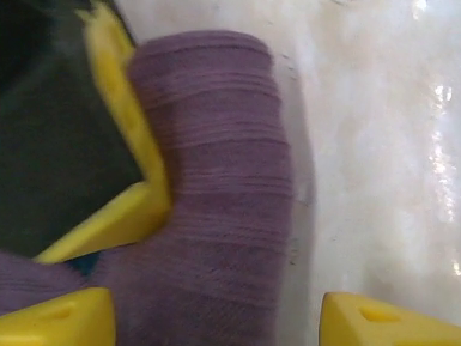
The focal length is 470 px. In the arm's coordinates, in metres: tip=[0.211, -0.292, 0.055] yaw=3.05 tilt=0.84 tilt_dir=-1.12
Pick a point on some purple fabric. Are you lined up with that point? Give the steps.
Purple fabric: at (195, 289)
Spot straight below the gripper: (245, 309)
Gap right in the image ≈ -0.010 m
Gap up in the image ≈ 0.004 m
Image right, in the arm's axes = (cos(yaw), sin(yaw)) = (cos(3.05), sin(3.05)) = (-0.996, 0.091)
Image up, in the arm's axes = (-sin(yaw), cos(yaw)) = (-0.091, -0.996)
Move = gap right × image right + gap up × image up = -0.010 × (-0.996, 0.091) + 0.004 × (-0.091, -0.996) = (0.010, -0.005) m
Goal = tip + move = (0.211, -0.292) + (0.010, -0.005) = (0.221, -0.297) m
Length of the move = √(0.010² + (-0.005)²) = 0.011 m
Lined up (within 0.02 m)? 0.011 < 0.02, so yes
